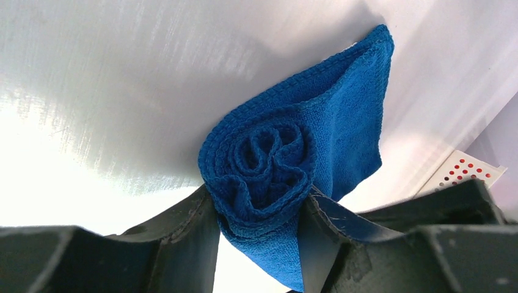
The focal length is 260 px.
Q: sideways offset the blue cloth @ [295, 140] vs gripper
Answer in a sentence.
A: Relative to the jaws, the side-to-side position of the blue cloth @ [295, 140] is 1.9cm to the right.
